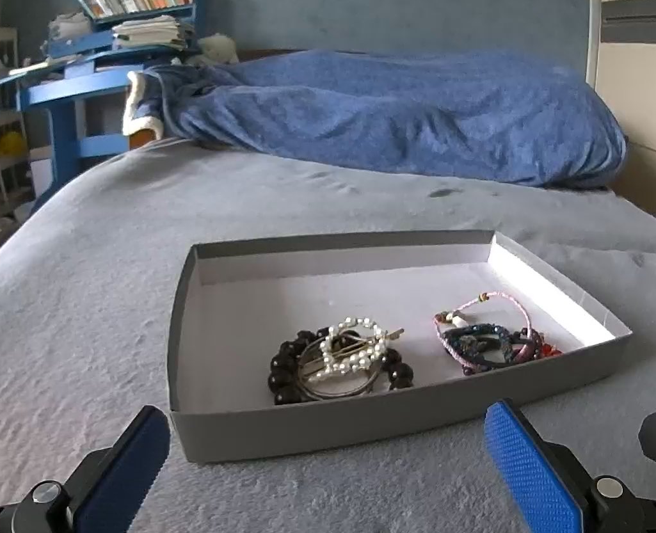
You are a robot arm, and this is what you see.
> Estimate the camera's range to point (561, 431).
182 mm
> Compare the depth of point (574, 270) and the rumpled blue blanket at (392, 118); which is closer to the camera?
point (574, 270)
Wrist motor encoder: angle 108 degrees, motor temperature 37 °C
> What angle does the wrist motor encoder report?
108 degrees
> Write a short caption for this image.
Beaded jewellery in an open box
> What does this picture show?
A shallow grey box holding two small piles of beaded jewellery sits on a grey bedspread, with two blue-padded gripper fingers in the foreground.
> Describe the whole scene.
An open box with a pale interior rests on a soft grey cover, with bracelets and other beaded pieces in two groups inside it. Behind it lies a bunched-up blue blanket, and a blue piece of furniture with books and papers stands at the back left. The tips of a gripper reach in from the bottom corners.
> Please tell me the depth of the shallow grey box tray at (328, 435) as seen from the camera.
167 mm
